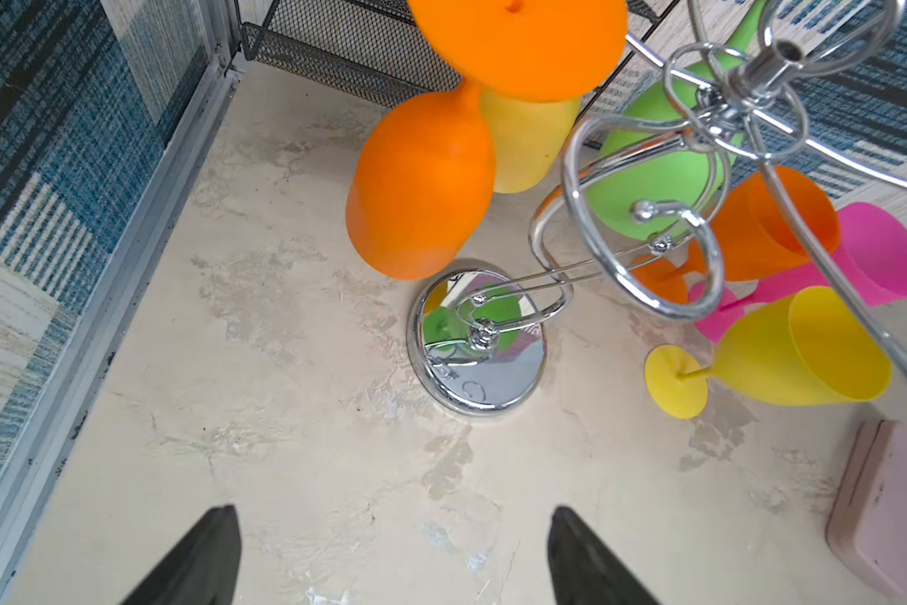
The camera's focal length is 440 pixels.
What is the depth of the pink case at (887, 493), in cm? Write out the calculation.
Real size ≈ 16.5 cm
Endpoints: (865, 582), (905, 426)
Apparent size = √((905 − 865)² + (582 − 426)²) = 161 px
Depth = focal length × real size / apparent size = 440 × 16.5 / 161 = 45.1 cm
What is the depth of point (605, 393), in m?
0.465
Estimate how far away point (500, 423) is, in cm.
43.4
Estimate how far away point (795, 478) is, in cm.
46.9
